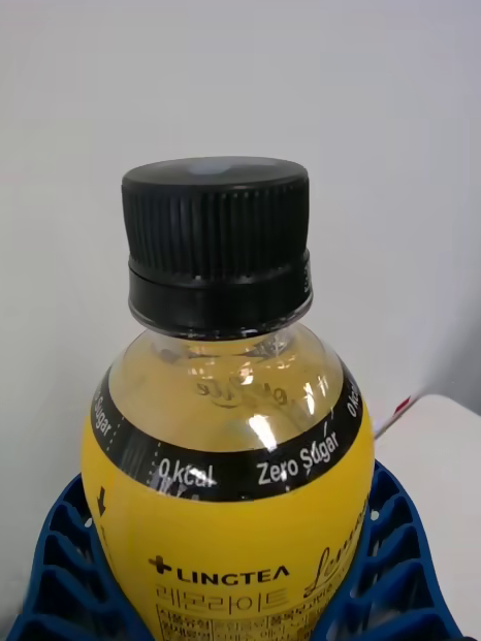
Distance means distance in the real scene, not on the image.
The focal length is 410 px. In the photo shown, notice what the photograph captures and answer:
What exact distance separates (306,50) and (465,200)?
268 millimetres

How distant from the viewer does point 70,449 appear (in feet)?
0.892

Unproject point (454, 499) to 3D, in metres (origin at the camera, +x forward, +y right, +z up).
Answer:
(0.552, 0.292, -0.244)

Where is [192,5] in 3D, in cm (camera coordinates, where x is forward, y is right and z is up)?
(22.1, -2.7, 17.4)

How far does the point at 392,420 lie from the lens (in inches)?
25.65

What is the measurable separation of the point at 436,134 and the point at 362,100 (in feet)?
0.339

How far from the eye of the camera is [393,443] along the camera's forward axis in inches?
24.52

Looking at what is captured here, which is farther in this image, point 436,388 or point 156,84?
point 436,388

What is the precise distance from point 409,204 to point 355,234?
73 millimetres

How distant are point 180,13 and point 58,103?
0.085 m

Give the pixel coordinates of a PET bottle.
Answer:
(222, 441)

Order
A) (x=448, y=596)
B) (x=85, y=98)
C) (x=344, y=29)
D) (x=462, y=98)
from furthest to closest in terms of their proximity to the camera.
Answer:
(x=448, y=596) → (x=462, y=98) → (x=344, y=29) → (x=85, y=98)

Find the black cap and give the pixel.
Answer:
[217,239]

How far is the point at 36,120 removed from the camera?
0.199 metres

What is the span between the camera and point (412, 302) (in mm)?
470

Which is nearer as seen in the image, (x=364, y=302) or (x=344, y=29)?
(x=344, y=29)

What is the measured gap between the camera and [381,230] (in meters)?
0.382

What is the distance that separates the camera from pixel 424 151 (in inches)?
14.61

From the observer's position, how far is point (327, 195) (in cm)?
33.0
